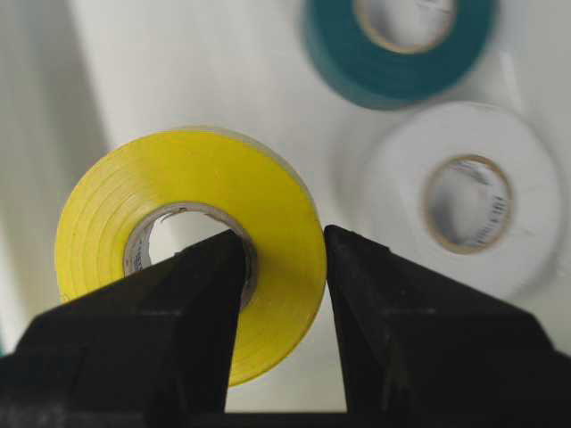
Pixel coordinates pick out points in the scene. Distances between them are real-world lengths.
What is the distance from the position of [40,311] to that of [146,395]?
0.460 ft

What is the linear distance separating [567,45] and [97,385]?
230mm

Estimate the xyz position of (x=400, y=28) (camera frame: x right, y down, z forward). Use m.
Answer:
(0.046, -0.075, 0.224)

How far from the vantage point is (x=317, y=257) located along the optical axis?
0.14m

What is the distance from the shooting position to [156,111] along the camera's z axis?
0.701 ft

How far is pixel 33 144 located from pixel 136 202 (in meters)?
0.09

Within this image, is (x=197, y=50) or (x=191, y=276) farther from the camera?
(x=197, y=50)

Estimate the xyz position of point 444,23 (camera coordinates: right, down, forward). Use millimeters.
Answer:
(60, -73, 212)

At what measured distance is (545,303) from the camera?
23.2cm

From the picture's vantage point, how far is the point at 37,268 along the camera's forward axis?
0.20m

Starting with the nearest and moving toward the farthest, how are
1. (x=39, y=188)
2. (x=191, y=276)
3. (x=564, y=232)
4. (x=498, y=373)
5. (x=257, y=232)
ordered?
(x=498, y=373) → (x=191, y=276) → (x=257, y=232) → (x=39, y=188) → (x=564, y=232)

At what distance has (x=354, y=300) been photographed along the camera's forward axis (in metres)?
0.12

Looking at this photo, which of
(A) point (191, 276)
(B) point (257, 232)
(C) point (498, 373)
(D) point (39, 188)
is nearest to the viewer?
(C) point (498, 373)

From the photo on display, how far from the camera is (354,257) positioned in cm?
12.1

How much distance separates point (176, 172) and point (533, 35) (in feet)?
0.56

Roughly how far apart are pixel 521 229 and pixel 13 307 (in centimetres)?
18.4

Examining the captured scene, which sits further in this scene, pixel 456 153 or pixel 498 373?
pixel 456 153

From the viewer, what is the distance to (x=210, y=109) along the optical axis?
0.22 m

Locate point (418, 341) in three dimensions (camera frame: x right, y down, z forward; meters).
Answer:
(0.019, 0.016, 0.081)

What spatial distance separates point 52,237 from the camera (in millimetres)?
203

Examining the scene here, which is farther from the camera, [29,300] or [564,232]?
[564,232]

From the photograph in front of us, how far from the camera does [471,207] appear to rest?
0.23 metres

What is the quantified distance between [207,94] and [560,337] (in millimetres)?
169
